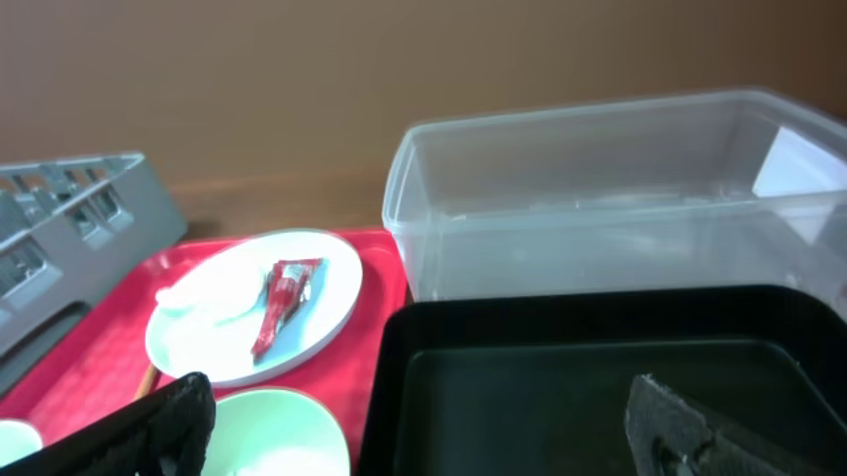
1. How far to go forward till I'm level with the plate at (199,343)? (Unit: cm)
Estimated 21.1 cm.
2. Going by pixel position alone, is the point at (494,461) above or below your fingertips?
In the image, the point at (494,461) is below the fingertips.
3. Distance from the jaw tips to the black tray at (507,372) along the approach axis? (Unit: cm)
15.4 cm or so.
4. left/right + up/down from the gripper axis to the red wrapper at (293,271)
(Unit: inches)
Go 4.7 in to the left and 5.0 in down.
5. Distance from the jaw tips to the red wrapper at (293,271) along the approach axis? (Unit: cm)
About 28.0 cm, forward only.
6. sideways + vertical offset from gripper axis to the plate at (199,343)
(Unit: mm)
The in-plane displacement from the gripper axis to the plate at (199,343) amounts to 184 mm to the left and 155 mm down.
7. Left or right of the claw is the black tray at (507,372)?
That's right.
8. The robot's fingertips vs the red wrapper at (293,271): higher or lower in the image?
In the image, the robot's fingertips appear lower than the red wrapper at (293,271).
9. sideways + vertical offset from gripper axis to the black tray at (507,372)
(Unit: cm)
Aligning the claw with the black tray at (507,372) in gripper coordinates takes 5.8 cm to the right and 13.3 cm down.
